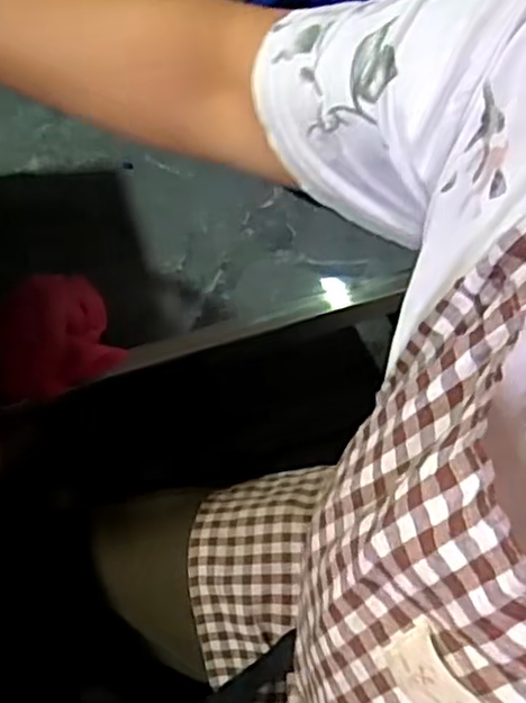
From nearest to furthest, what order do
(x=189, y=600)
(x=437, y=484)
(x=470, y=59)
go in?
1. (x=437, y=484)
2. (x=470, y=59)
3. (x=189, y=600)

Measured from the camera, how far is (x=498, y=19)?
269mm

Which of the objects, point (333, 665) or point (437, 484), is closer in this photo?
point (437, 484)

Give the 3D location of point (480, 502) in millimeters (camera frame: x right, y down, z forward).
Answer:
(61, 43, 221)

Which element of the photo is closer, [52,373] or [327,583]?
[327,583]

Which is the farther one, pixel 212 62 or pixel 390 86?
pixel 212 62

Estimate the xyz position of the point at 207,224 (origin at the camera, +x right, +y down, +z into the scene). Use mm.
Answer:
(-65, -141, 850)

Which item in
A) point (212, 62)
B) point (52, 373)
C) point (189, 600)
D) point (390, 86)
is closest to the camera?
point (390, 86)

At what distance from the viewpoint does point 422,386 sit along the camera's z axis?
288mm

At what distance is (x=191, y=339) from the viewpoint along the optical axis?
749 mm

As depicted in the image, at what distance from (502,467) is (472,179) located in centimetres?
10.3

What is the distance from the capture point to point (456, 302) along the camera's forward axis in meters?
0.285

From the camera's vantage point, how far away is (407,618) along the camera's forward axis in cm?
27.1

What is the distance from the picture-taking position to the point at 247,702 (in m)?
0.548

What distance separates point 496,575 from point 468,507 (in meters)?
0.020

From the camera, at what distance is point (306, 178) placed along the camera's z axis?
38.1 cm

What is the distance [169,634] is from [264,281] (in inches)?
14.99

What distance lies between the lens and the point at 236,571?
0.568 m

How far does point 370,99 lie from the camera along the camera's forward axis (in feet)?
1.021

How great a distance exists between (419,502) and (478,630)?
0.136ft

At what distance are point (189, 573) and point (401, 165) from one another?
37.8 centimetres

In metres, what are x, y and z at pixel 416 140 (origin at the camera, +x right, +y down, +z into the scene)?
(0.056, -0.078, 0.295)

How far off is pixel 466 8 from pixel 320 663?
25.9 centimetres
